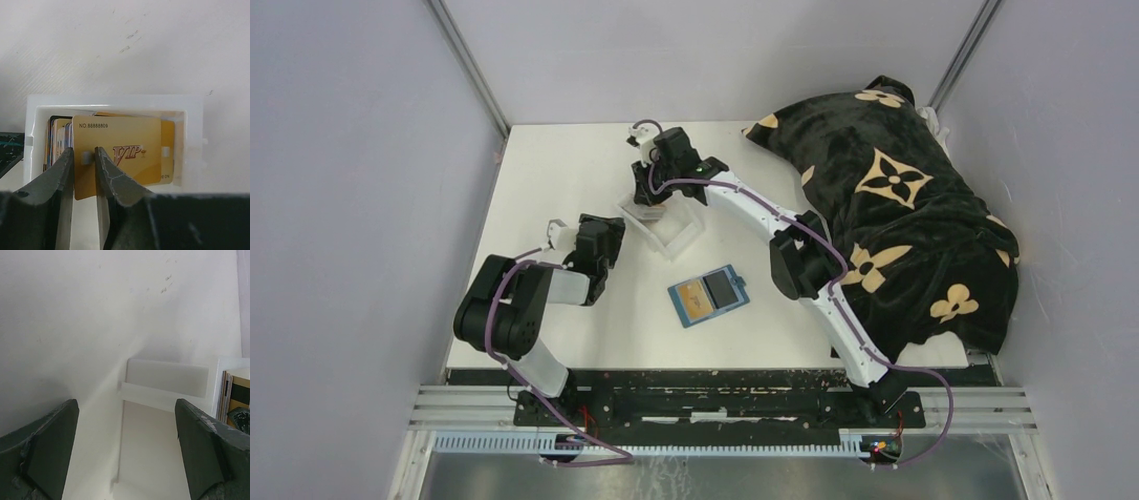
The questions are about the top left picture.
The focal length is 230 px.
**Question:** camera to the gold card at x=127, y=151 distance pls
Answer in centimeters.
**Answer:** 15.6 cm.

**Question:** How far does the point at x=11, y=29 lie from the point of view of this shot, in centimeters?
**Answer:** 24.6 cm.

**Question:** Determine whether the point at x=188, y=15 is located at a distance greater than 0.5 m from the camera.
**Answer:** No.

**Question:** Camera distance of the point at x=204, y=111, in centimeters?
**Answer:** 21.4 cm.

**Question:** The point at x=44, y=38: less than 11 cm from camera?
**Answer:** No.

